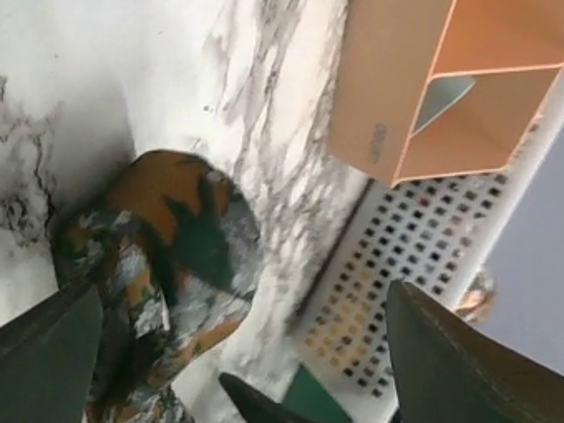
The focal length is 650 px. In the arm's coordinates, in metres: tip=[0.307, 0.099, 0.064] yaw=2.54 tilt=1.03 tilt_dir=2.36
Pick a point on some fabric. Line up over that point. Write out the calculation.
Fabric: at (165, 246)
Spot straight below the gripper: (114, 220)
Offset right in the image ≈ 0.004 m
Offset up in the image ≈ -0.007 m
Image right, in the arm's axes = (cos(yaw), sin(yaw)) = (cos(2.54), sin(2.54)) = (-0.824, 0.566)
Image up, in the arm's axes = (-sin(yaw), cos(yaw)) = (-0.566, -0.824)
Move = offset right × image right + offset up × image up = 0.004 × (-0.824, 0.566) + (-0.007) × (-0.566, -0.824) = (0.001, 0.008) m
Goal = tip + move = (0.307, 0.099) + (0.001, 0.008) = (0.308, 0.107) m
Distance to move = √(0.001² + 0.008²) = 0.008 m
Lined up already (within 0.02 m)? 0.008 < 0.02, so yes
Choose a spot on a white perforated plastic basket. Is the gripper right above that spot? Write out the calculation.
White perforated plastic basket: at (427, 233)
Spot straight below the gripper: (114, 220)
Offset right in the image ≈ 0.219 m
Offset up in the image ≈ -0.296 m
Image right, in the arm's axes = (cos(yaw), sin(yaw)) = (cos(2.54), sin(2.54)) = (-0.824, 0.566)
Image up, in the arm's axes = (-sin(yaw), cos(yaw)) = (-0.566, -0.824)
Move = offset right × image right + offset up × image up = 0.219 × (-0.824, 0.566) + (-0.296) × (-0.566, -0.824) = (-0.013, 0.368) m
Goal = tip + move = (0.307, 0.099) + (-0.013, 0.368) = (0.294, 0.467) m
Distance to move = √((-0.013)² + 0.368²) = 0.368 m
Lined up (within 0.02 m)? 0.368 ≥ 0.02, so no
